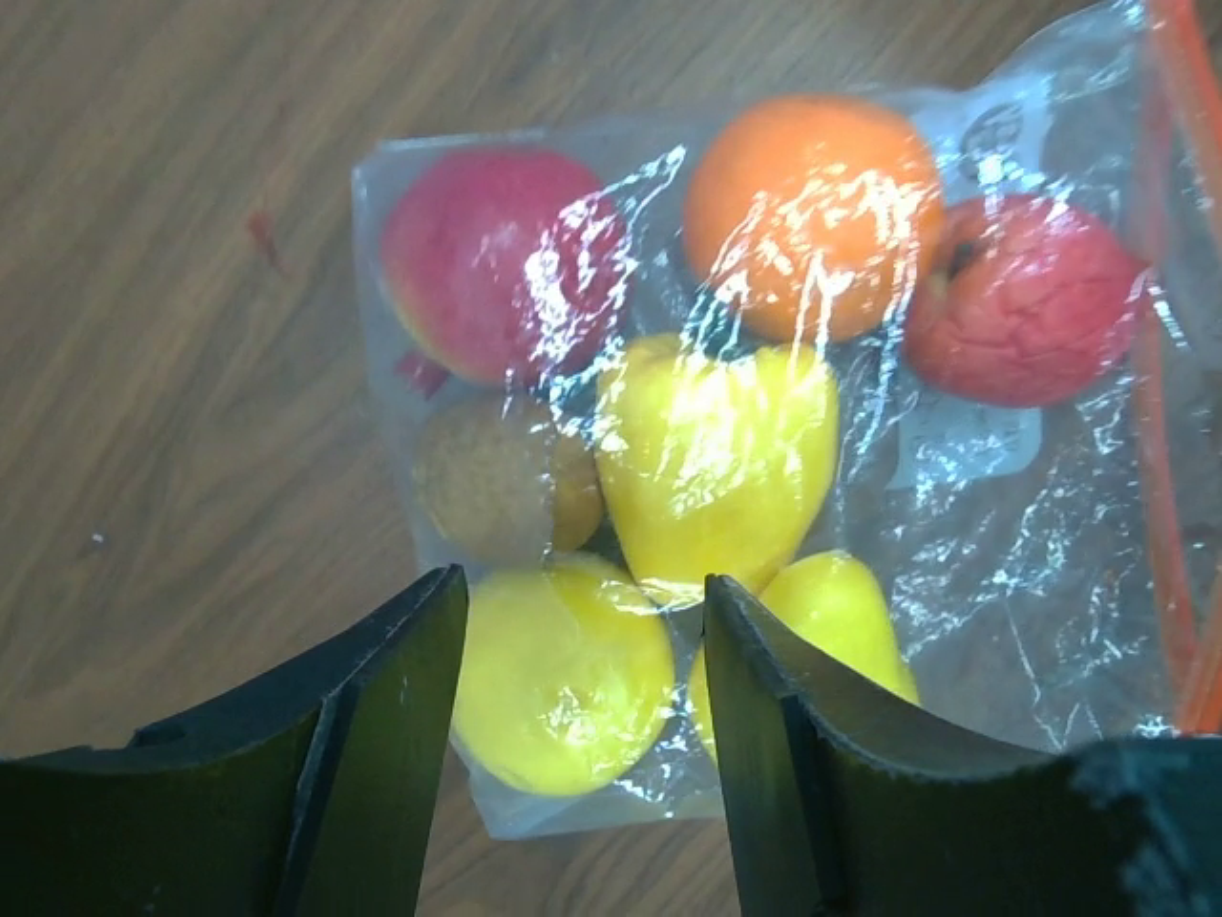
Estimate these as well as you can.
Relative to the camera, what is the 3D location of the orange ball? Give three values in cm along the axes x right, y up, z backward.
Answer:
(5.1, 6.9, -20.2)
